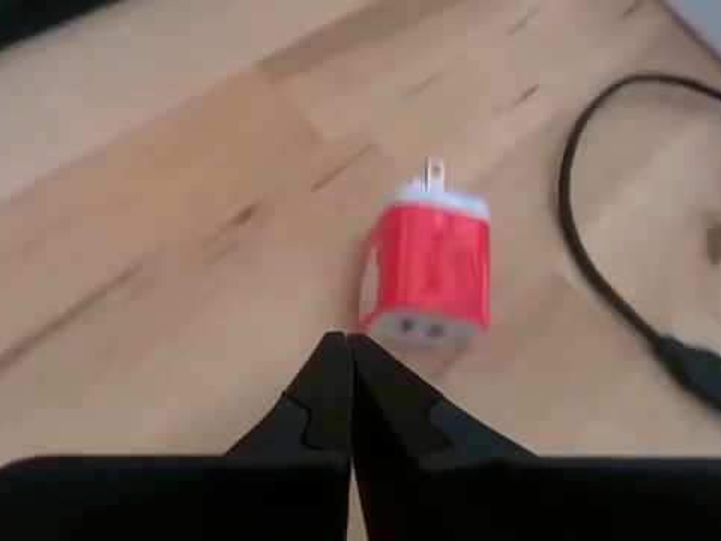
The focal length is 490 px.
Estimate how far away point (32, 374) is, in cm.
13.3
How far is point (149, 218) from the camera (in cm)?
15.5
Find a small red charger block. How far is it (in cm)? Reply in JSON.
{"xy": [424, 301], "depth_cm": 13.0}
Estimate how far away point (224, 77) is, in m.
0.180
